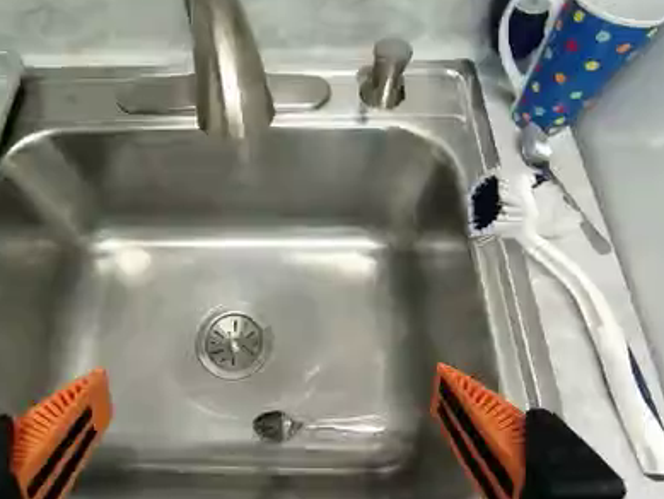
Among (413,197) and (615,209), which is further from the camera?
(413,197)

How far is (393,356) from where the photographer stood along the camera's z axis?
57.0 centimetres

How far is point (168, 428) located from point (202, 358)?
10.6cm

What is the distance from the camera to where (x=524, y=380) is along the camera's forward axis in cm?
38.1

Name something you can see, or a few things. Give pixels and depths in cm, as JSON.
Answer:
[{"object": "sink", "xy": [390, 284], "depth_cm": 61.4}, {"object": "small metal spoon", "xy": [280, 428], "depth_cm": 52.4}, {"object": "blue mug", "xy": [586, 52], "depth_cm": 41.4}]

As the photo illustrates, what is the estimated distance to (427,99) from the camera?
0.53m

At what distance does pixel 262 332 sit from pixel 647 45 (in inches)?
20.31

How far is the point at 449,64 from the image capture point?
56.3cm

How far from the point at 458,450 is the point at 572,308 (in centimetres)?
30.9

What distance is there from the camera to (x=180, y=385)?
546mm

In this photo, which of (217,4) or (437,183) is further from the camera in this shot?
(437,183)

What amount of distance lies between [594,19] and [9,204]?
0.62 m

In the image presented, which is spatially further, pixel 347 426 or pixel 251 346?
pixel 251 346

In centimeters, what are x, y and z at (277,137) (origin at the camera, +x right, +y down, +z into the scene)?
(-6.9, -13.5, 50.7)

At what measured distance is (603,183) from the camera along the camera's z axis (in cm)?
48.4

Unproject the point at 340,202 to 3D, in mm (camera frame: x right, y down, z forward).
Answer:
(9, -65, 607)

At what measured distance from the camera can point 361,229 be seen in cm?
64.3

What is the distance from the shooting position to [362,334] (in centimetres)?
59.5
